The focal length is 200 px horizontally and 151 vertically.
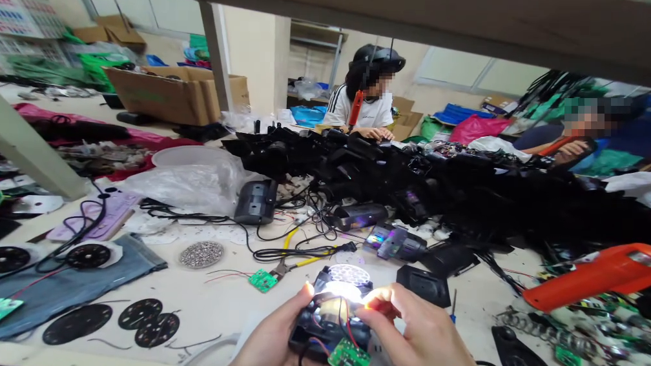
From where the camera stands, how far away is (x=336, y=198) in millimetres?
528

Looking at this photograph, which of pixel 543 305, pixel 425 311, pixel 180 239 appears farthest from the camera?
pixel 180 239

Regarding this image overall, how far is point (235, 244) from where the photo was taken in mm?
383

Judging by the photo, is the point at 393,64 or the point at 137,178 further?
the point at 393,64

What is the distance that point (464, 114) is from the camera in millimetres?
2301

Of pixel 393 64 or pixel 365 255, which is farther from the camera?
pixel 393 64

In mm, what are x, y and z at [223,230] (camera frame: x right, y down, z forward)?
(-209, 130, 411)

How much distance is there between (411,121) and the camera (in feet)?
9.769

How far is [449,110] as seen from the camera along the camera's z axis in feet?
8.559

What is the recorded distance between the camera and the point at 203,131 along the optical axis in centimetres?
82.9

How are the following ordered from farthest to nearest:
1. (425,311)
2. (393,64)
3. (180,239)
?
1. (393,64)
2. (180,239)
3. (425,311)

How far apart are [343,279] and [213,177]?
0.988 ft

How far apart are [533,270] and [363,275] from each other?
0.499m

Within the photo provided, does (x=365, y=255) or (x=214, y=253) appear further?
(x=365, y=255)

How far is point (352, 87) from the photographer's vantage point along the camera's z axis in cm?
108.4

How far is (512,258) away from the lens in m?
0.478

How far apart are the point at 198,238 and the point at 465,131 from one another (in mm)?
2672

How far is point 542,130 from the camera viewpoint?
1644mm

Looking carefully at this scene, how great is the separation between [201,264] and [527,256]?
747 mm

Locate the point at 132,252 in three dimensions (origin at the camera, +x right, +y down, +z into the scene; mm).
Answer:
(-323, 155, 331)

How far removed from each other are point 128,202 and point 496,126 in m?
3.004

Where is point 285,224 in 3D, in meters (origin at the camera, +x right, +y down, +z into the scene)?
(-0.092, 0.128, 0.456)

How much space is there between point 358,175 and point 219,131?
24.91 inches
